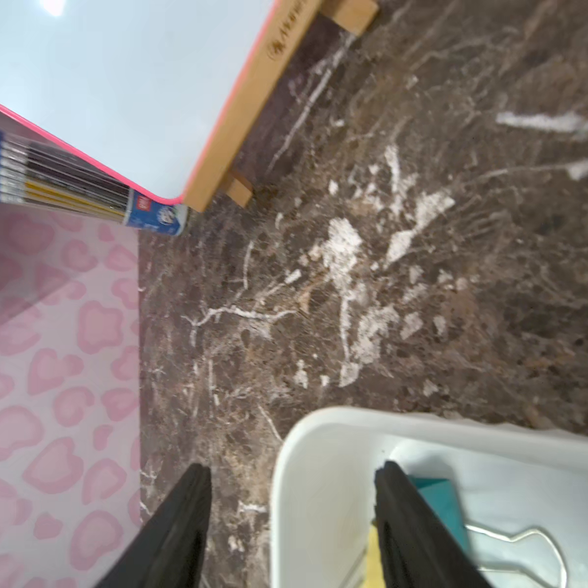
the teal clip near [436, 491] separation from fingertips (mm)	87
